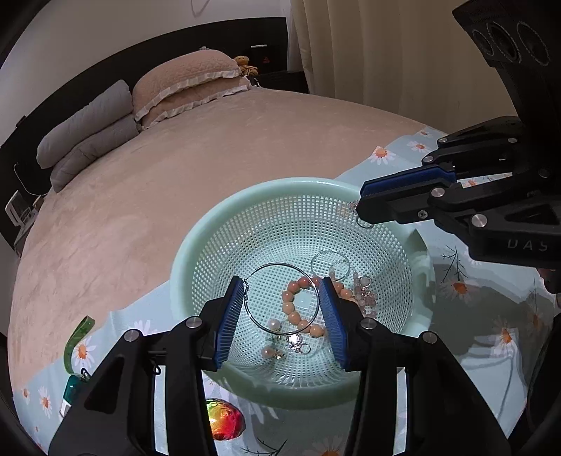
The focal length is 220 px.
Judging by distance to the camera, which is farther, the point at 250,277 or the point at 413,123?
the point at 413,123

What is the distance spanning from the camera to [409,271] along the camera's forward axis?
0.155 m

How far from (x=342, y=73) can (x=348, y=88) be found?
4.56 inches

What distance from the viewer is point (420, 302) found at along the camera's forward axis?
121mm

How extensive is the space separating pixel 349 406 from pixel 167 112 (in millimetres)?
1312

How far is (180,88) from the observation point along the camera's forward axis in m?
0.889

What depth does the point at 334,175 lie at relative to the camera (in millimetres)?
349

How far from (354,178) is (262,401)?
328 millimetres

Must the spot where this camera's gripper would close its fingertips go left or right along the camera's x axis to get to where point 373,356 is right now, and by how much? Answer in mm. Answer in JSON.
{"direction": "right", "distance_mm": 32}

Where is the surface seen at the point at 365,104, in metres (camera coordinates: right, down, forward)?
(0.549, -0.797, 1.153)

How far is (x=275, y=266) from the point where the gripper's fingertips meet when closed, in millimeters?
113

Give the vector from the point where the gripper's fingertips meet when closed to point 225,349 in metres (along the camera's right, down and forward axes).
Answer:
(-0.022, 0.015, -0.053)

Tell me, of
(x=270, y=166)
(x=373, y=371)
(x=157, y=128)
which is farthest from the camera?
(x=157, y=128)

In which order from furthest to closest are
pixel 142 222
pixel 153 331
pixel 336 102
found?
pixel 336 102, pixel 142 222, pixel 153 331

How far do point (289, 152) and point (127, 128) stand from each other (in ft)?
3.162

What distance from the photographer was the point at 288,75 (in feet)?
4.334

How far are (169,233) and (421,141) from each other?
23.98 inches

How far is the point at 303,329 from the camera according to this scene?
0.606ft

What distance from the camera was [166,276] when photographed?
0.783 feet

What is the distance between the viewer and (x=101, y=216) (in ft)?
1.207

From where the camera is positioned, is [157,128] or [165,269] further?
[157,128]

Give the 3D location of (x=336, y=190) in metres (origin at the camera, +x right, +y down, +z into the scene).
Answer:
(0.059, -0.039, 0.217)

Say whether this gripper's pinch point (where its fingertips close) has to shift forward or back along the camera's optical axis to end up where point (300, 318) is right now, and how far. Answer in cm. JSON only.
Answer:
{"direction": "forward", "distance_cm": 6.2}

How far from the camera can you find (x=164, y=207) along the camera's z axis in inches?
13.56

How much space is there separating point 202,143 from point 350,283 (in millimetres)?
522

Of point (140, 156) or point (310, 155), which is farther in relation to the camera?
point (140, 156)

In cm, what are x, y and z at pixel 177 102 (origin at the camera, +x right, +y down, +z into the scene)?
(-56.3, -69.0, 94.9)
